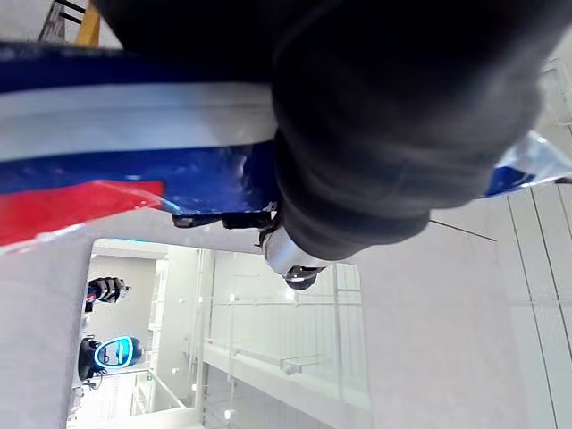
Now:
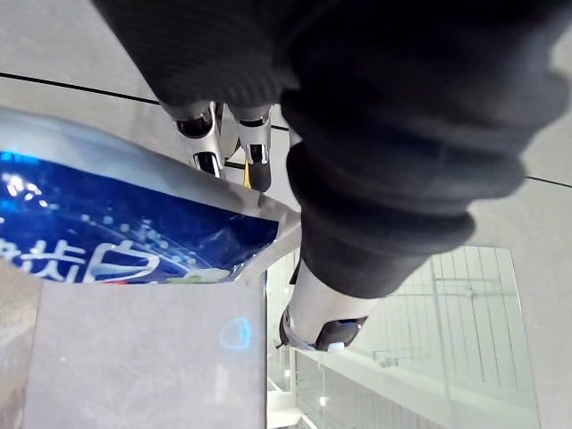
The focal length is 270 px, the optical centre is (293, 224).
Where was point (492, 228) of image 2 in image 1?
hidden
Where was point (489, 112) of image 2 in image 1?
on the gripper
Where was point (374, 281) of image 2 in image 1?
on the gripper
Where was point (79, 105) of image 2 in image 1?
out of view
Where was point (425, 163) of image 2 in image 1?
on the gripper
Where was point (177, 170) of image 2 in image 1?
moved
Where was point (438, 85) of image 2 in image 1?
on the gripper
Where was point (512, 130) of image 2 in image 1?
on the gripper
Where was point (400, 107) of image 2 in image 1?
on the gripper
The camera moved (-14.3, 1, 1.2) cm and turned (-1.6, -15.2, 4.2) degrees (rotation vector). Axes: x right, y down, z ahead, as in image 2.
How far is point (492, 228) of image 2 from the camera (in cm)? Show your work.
Match in image 1: hidden, so can't triangulate
Depth ~ 67.1 cm
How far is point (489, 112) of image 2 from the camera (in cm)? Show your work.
Match in image 1: it moves with the camera, so can't triangulate
Depth ~ 4.6 cm
